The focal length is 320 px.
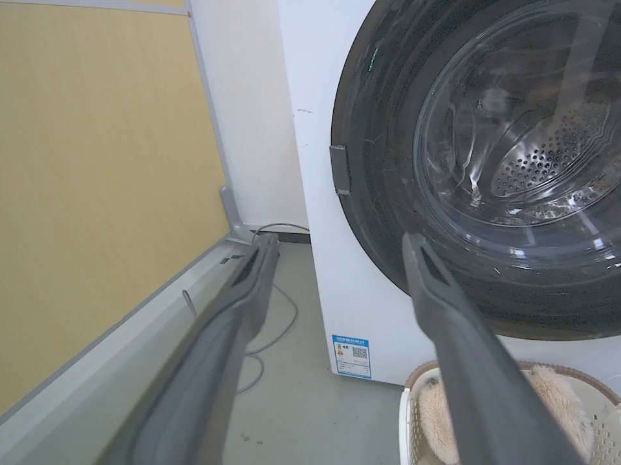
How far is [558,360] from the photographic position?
44.4cm

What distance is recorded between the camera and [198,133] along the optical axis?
1030 mm

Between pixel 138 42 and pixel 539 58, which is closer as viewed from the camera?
pixel 539 58

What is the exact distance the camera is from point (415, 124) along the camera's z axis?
37.2 centimetres

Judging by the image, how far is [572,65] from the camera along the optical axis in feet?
0.984

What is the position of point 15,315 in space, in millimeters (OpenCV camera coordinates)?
(-572, 162, 657)

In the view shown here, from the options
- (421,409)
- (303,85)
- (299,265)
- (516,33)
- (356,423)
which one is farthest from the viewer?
(299,265)

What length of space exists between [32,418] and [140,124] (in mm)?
700

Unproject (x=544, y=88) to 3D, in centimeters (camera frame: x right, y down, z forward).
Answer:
(26.7, -16.6, 32.5)

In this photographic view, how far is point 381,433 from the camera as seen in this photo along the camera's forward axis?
558mm

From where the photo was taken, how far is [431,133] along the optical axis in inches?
15.07

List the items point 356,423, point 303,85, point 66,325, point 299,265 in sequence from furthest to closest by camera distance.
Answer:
point 299,265 → point 66,325 → point 356,423 → point 303,85

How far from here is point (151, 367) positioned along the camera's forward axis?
0.791m

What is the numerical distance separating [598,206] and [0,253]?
0.985 m

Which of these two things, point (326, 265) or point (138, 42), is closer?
point (326, 265)

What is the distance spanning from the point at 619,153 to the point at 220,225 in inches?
42.56

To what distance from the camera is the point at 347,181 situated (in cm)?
38.9

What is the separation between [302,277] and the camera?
3.340 ft

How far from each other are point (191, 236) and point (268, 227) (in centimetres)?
28.5

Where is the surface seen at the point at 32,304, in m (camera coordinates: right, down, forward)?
(-0.558, 0.145, 0.679)

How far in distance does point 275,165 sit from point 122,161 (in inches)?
17.85

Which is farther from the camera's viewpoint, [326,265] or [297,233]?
[297,233]

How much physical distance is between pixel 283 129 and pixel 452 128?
743 mm
